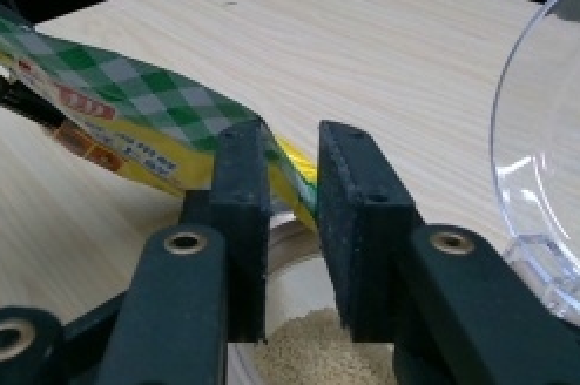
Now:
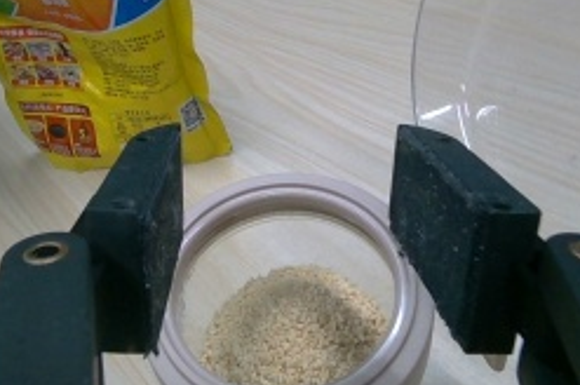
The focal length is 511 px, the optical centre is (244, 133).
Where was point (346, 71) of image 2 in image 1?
[357, 117]
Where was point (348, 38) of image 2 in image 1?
[358, 85]
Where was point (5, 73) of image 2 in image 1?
hidden
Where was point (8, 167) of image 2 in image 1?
[10, 187]
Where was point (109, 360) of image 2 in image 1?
out of view
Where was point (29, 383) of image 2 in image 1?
on the gripper
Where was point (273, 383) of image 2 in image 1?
out of view
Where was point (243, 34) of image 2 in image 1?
[253, 71]
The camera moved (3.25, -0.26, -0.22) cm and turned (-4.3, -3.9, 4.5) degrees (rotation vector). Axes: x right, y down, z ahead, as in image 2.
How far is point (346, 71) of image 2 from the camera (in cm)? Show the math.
In image 1: (357, 117)
Lens distortion: small
Corrected for the turn = (357, 117) rotated by (4.3, 3.9, -4.5) degrees = (392, 67)
Shift in x = 392 - 346 = 46 px
Pixels from centre = 392 - 244 = 148 px
Depth = (focal length · move right - pixels from centre · move ahead) / shift = (511 · 3.25 - 148 · (-0.22)) / 46 = (1660.75 - (-32.56)) / 46 = 1693.31 / 46 = 36.8 cm
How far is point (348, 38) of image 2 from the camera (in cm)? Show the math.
In image 1: (358, 85)
Lens distortion: small
Corrected for the turn = (358, 85) rotated by (4.3, 3.9, -4.5) degrees = (391, 34)
Shift in x = 391 - 348 = 43 px
Pixels from centre = 391 - 244 = 147 px
Depth = (focal length · move right - pixels from centre · move ahead) / shift = (511 · 3.25 - 147 · (-0.22)) / 43 = (1660.75 - (-32.34)) / 43 = 1693.09 / 43 = 39.4 cm
